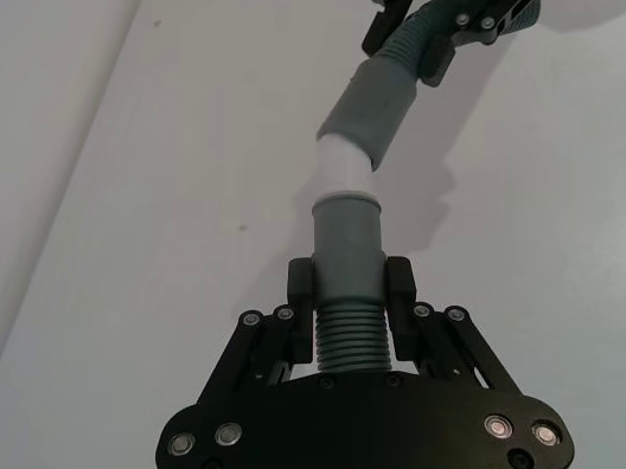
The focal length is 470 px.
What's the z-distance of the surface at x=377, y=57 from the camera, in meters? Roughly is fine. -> It's roughly 0.17 meters from the lens.
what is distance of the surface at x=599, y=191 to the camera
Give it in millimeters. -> I'd estimate 275 millimeters.
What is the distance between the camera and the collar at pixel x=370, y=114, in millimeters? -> About 167 millimeters from the camera.
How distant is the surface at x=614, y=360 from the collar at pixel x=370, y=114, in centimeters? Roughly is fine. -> The distance is about 18 centimeters.
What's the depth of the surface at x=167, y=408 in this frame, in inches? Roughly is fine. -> I'd say 10 inches.
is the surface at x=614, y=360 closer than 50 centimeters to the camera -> Yes
